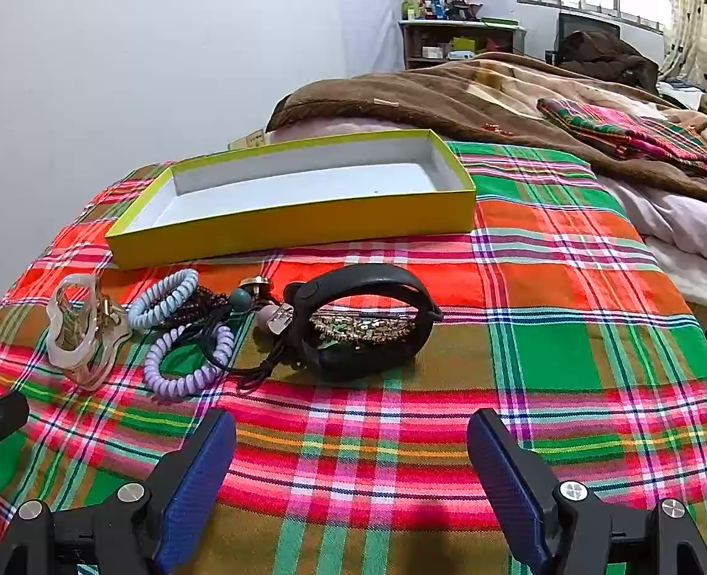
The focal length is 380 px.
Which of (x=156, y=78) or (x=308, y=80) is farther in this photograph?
(x=308, y=80)

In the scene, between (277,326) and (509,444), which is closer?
(509,444)

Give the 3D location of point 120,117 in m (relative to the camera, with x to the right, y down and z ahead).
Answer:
(-0.643, -0.488, 0.844)

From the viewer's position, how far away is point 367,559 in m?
0.11

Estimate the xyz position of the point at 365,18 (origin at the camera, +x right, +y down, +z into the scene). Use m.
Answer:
(0.067, -1.444, 1.665)

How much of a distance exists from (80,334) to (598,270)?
32.6 cm

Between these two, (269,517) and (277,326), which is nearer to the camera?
(269,517)

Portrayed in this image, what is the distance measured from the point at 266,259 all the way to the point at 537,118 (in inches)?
25.97

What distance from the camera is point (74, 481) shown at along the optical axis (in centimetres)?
13.1

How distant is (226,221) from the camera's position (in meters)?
0.25

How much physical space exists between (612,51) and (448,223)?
2335 mm

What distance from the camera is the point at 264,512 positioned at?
123mm

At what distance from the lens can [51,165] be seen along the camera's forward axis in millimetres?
704

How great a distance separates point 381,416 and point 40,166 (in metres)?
1.02

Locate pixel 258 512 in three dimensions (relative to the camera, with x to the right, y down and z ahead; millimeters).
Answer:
(-36, 85, 123)

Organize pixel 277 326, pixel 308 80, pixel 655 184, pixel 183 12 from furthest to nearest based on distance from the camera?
pixel 308 80
pixel 183 12
pixel 655 184
pixel 277 326

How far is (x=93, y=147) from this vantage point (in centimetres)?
80.0

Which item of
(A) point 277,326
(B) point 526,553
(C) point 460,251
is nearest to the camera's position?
(B) point 526,553

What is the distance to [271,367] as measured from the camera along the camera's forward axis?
17.9 centimetres

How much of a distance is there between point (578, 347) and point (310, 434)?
0.14 meters

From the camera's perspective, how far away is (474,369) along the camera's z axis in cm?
17.0

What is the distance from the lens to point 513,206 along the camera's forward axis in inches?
11.19

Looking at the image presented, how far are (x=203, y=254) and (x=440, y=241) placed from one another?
16.8cm
